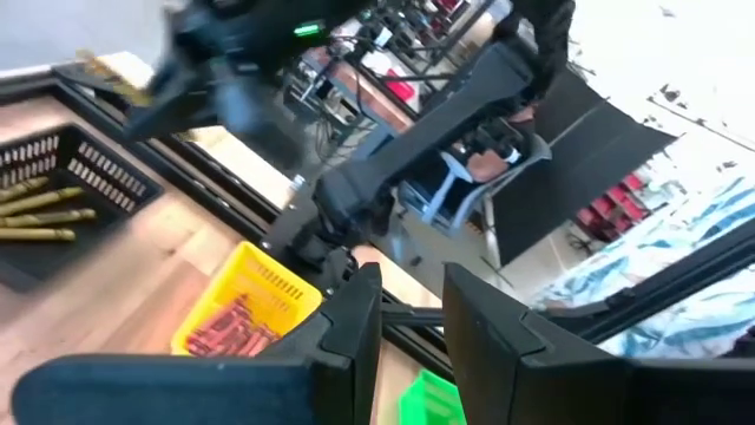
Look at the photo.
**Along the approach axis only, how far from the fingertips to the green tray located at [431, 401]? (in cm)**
27.8 cm

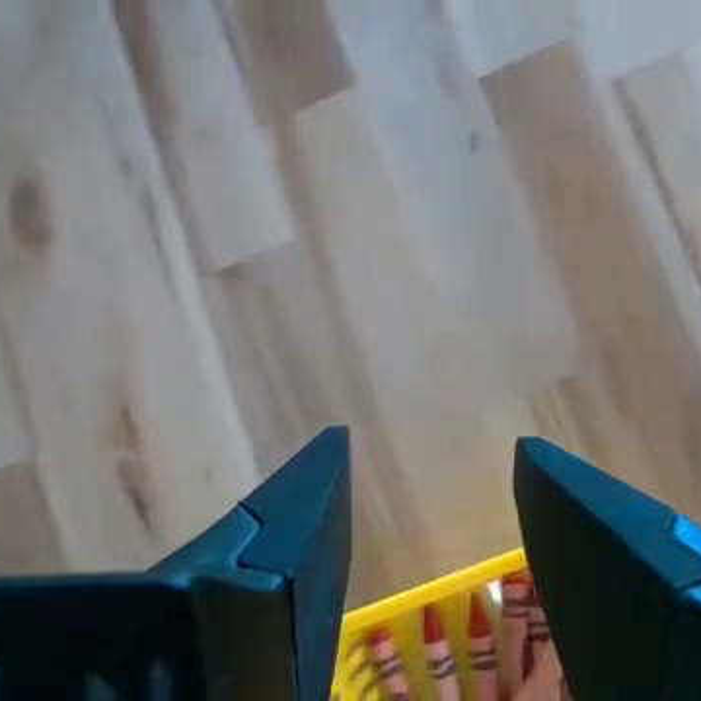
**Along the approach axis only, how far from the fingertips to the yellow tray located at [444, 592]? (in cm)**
7.7 cm

